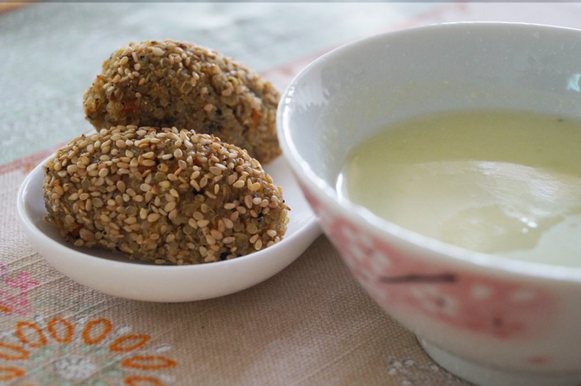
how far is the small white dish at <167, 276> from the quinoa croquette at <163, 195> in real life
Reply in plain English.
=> I'd say 2.5 cm.
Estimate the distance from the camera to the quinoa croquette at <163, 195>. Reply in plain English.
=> Close to 29.1 cm.
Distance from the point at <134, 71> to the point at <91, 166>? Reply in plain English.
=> Roughly 4.1 cm in a straight line.
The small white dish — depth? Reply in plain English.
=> Roughly 28.0 cm from the viewpoint.
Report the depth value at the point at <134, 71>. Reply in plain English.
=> It's about 32.5 cm away.
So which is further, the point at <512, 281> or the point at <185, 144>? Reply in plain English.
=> The point at <185, 144> lies farther out.
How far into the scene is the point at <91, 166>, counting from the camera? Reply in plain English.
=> Depth: 29.8 cm.
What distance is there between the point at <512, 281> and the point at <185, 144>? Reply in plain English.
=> approx 11.9 cm
